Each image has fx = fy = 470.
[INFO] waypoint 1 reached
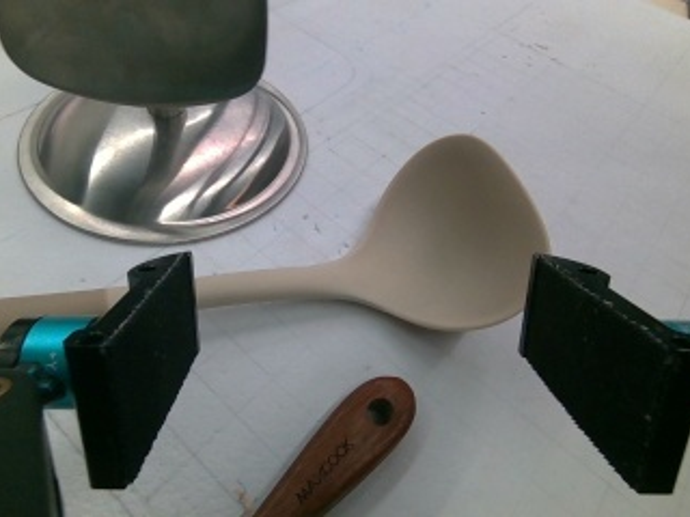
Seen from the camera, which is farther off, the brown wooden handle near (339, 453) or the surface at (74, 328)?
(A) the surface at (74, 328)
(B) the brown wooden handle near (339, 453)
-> B
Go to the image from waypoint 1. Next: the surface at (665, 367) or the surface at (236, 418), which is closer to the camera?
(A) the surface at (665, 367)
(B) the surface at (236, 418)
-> A
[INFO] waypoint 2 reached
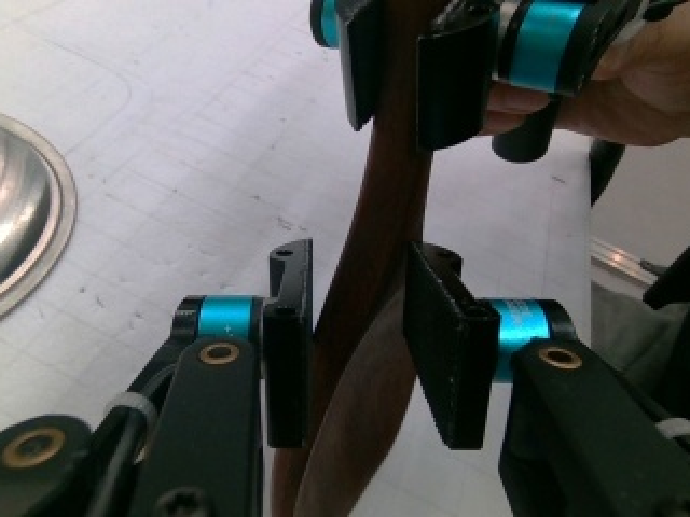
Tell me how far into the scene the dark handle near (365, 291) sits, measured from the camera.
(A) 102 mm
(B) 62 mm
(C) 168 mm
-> A
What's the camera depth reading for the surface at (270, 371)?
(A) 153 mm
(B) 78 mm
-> B
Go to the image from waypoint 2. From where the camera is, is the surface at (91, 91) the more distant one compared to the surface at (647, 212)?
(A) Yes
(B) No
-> B
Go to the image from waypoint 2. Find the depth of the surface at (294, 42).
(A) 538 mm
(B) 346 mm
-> B
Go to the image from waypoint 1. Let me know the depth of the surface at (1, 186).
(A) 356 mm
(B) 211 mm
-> B
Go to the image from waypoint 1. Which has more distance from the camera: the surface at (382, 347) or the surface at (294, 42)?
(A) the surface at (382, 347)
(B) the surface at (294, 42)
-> B
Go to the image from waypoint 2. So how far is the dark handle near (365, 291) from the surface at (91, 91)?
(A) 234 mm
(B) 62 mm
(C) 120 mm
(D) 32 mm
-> A
